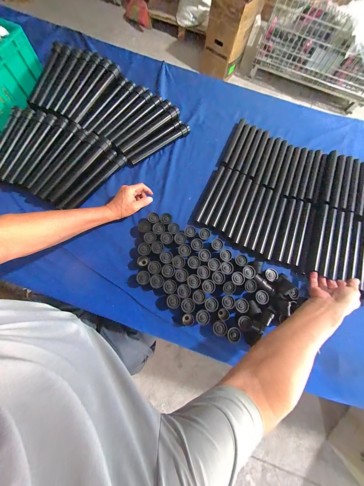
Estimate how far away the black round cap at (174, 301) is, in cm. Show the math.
Opposite edges: (173, 293), (173, 309)
True size ≈ 4.2 cm
Apparent size = 309 - 293 = 16 px
Focal length ≈ 160 px
Distance from the camera = focal length · true size / apparent size = 160 · 4.2 / 16 = 42.0 cm
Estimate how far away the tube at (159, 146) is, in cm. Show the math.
Opposite edges: (130, 164), (189, 126)
True size ≈ 24.2 cm
Apparent size = √((189 - 130)² + (164 - 126)²) = 70 px
Distance from the camera = focal length · true size / apparent size = 160 · 24.2 / 70 = 55.3 cm
